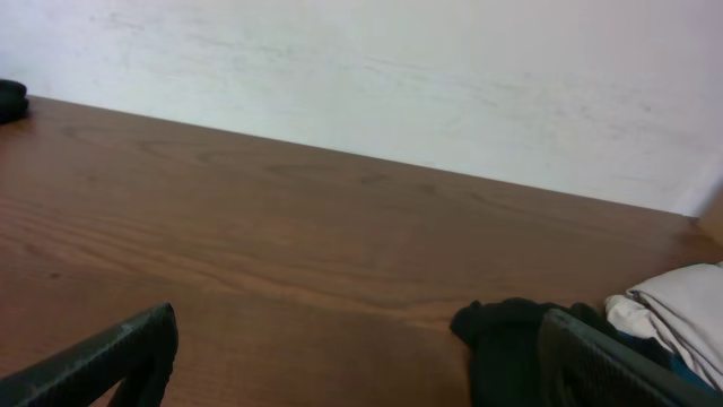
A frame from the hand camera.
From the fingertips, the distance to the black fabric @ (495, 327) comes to 0.264 m.
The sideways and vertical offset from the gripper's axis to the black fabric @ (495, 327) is 0.118 m right and 0.160 m down.
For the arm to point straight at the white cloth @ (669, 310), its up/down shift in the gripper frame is 0.150 m down.
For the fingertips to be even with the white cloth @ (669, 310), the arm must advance 0.183 m.
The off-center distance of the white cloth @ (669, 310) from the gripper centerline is 0.274 m right.
